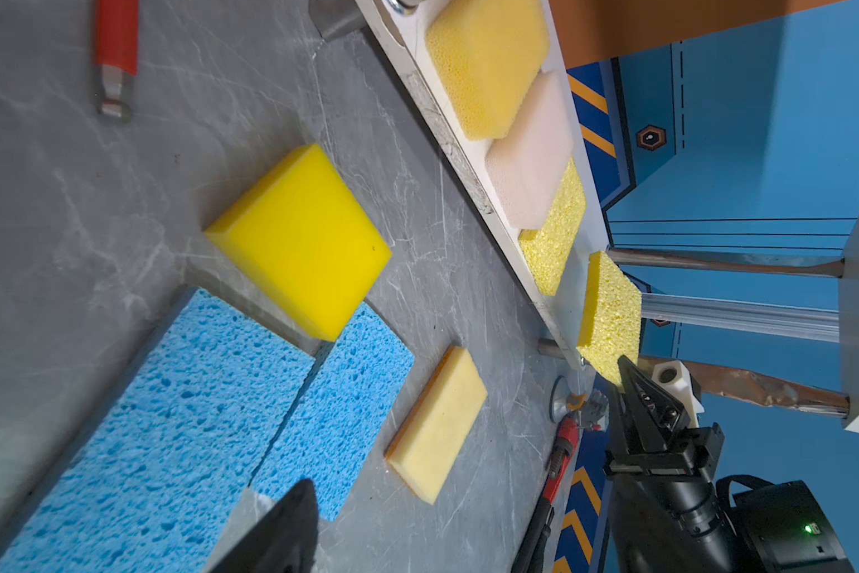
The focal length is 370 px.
Query: quick one: does the bright yellow sponge at (547, 243) move right or left to get to the yellow foam sponge at (298, 236)? Format: JSON
Result: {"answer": "left"}
Query: To avoid the yellow foam sponge at (298, 236), does the gripper need to move down or up in the image? Format: JSON
Result: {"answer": "down"}
Query: Is the yellow foam sponge at (298, 236) farther from or closer to the camera than the bright yellow sponge at (547, 243)? State which. Format: JSON
Result: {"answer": "closer"}
